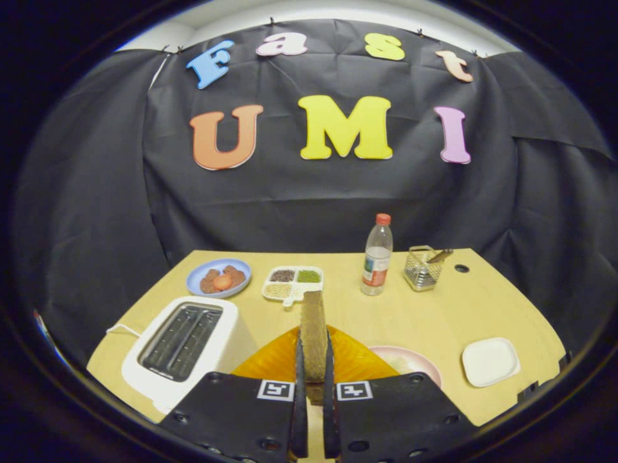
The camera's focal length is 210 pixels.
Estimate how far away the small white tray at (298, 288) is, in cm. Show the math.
Actual span ≈ 16.2 cm
Edges: (262, 286), (322, 286)
Apparent span = 322 - 262 = 60 px
Distance from the camera = focal length * actual span / apparent span = 210 * 16.2 / 60 = 56.7 cm
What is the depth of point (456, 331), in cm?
34.7
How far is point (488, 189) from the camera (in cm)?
74.8
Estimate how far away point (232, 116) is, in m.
0.657
